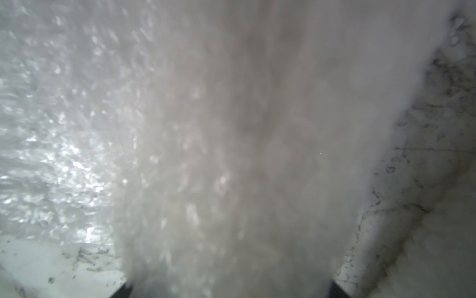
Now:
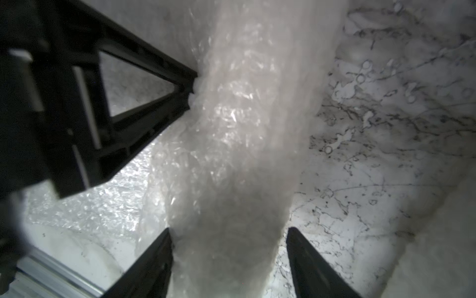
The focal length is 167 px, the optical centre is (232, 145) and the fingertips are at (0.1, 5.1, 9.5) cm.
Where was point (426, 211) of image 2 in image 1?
[438, 181]
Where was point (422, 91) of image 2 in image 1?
[466, 31]
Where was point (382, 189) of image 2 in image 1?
[402, 154]
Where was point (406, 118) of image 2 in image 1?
[444, 65]
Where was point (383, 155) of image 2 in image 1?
[412, 111]
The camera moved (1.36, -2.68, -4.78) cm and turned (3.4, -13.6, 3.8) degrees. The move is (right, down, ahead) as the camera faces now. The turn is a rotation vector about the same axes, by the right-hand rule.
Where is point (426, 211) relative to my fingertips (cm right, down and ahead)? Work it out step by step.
Match in image 1: (438, 181)
Lens distortion: small
Corrected for the turn = (438, 181) rotated by (-3.4, 13.6, -3.8) degrees = (593, 189)
Shift in x = 593 - 426 = 167 px
Pixels from centre = 593 - 232 = 361 px
Depth = (focal length · move right - pixels from centre · move ahead) / shift = (167 · 1.36 - 361 · (-4.78)) / 167 = (227.12 - (-1725.58)) / 167 = 1952.7 / 167 = 11.7 cm
Right of the camera ≈ 13.6 cm
Down from the camera ≈ 4.3 cm
Offset = (right, down, depth) - fingertips = (13.6, 4.3, 11.7) - (0.1, 5.1, 9.5) = (13.5, -0.8, 2.2) cm
Between the fingers? no
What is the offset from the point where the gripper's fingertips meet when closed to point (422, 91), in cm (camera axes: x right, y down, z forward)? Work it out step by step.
Match in image 1: (466, 31)
Lens distortion: small
Corrected for the turn = (466, 31) rotated by (-3.4, 13.6, -3.8) degrees = (609, -32)
Shift in x = 609 - 422 = 187 px
Pixels from centre = 609 - 232 = 377 px
Depth = (focal length · move right - pixels from centre · move ahead) / shift = (167 · 1.36 - 377 · (-4.78)) / 187 = (227.12 - (-1802.06)) / 187 = 2029.18 / 187 = 10.9 cm
Right of the camera ≈ 12.4 cm
Down from the camera ≈ -3.3 cm
Offset = (right, down, depth) - fingertips = (12.4, -3.3, 10.9) - (0.1, 5.1, 9.5) = (12.3, -8.4, 1.4) cm
Between the fingers? no
